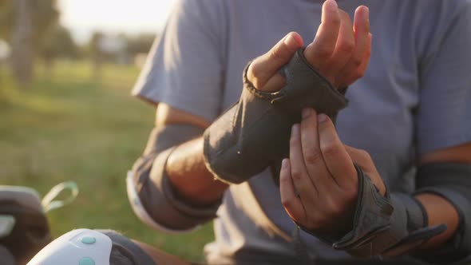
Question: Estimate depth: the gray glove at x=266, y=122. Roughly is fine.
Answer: That's 37 inches.

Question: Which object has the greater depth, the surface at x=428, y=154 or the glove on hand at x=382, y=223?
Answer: My answer is the surface at x=428, y=154.

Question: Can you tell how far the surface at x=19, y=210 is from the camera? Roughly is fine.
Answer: 43 inches or so.

